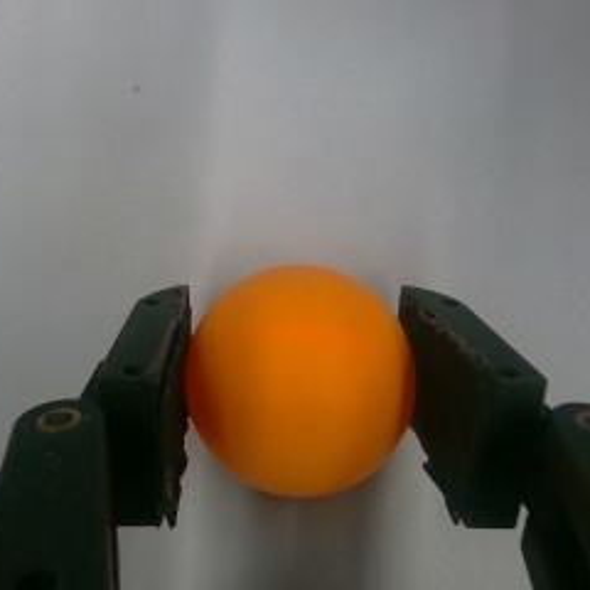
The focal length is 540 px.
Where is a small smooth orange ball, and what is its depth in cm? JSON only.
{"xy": [301, 365], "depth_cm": 7.1}
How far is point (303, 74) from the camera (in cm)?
12.4
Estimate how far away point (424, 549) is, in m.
0.113
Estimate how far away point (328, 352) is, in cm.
7.2
